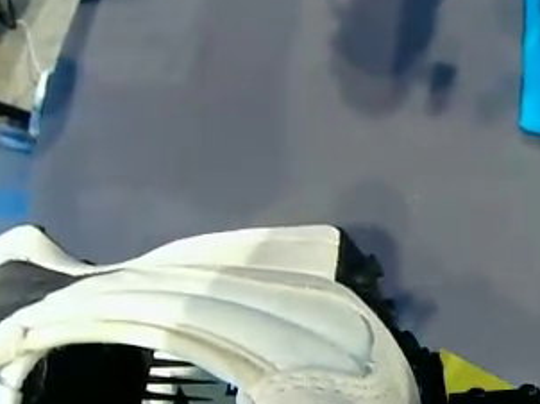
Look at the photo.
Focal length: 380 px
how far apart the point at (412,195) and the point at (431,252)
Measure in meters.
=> Going straight from the point at (412,195) to the point at (431,252) covers 0.061 m.
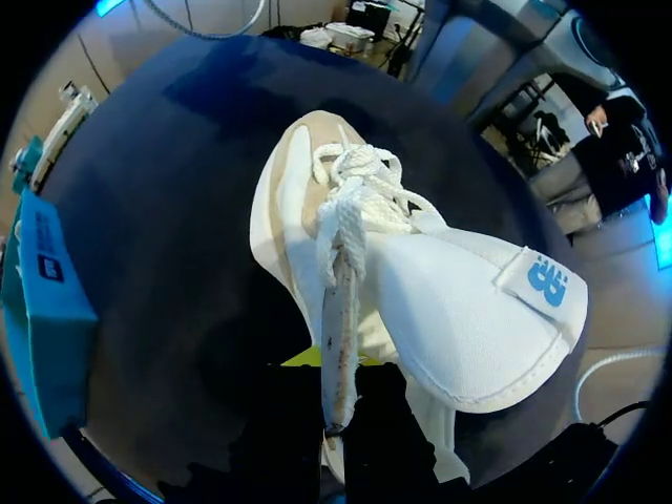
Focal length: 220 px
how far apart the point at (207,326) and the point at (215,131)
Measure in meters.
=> Going straight from the point at (207,326) to the point at (215,131) covers 0.260 m.
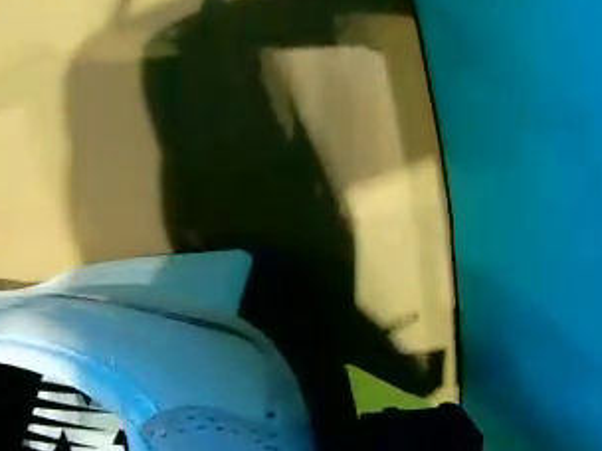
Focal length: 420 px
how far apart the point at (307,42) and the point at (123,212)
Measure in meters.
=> Going straight from the point at (307,42) to the point at (123,212) covers 0.098 m.
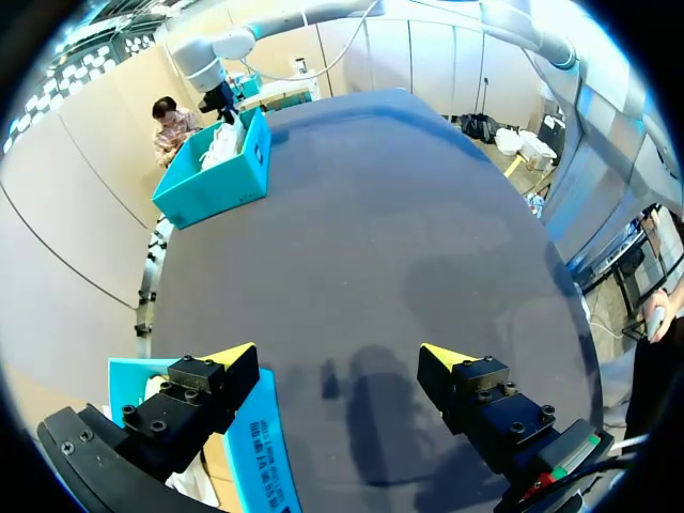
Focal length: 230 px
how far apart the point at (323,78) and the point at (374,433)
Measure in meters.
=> Going straight from the point at (323,78) to the point at (374,433) covers 2.515 m.
